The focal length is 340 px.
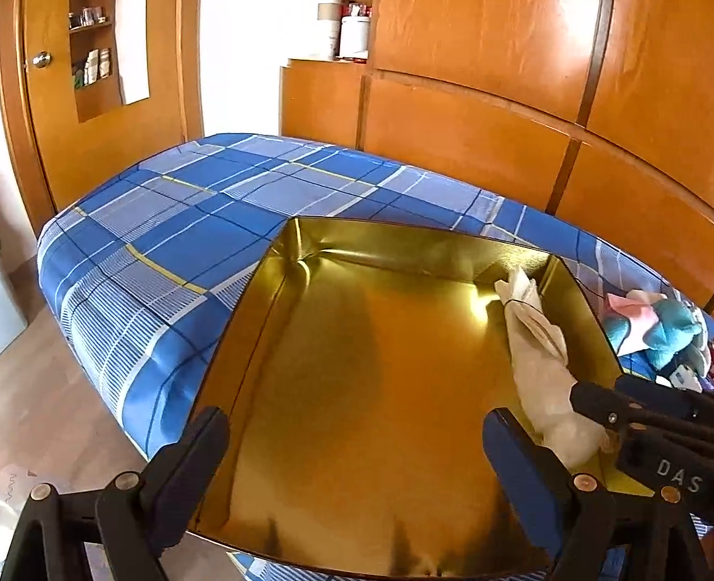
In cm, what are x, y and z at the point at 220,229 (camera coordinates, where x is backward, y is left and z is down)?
(-37.9, 16.1, -7.3)

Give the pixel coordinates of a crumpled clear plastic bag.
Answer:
[564,414]

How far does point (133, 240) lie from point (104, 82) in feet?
7.514

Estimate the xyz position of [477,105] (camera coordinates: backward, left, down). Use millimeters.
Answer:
(-484, -198, -311)

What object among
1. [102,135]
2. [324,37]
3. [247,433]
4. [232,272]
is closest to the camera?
[247,433]

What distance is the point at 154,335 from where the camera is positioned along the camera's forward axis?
0.245 m

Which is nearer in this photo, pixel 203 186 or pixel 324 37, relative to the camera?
pixel 203 186

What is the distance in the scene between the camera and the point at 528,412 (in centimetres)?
21.4

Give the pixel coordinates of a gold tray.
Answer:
(269,314)

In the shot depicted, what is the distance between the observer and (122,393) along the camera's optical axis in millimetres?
221

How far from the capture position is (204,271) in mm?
316

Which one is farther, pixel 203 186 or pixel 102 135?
pixel 102 135

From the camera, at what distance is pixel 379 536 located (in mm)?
156

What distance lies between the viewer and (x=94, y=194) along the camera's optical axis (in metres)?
0.467

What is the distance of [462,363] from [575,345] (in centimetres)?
11.0

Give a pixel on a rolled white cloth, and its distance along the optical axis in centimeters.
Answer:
(528,308), 27.2 centimeters

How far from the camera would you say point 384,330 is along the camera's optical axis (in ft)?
0.914

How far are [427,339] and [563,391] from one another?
0.118m

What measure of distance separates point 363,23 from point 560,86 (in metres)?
0.542

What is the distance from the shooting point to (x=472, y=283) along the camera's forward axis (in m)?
0.332
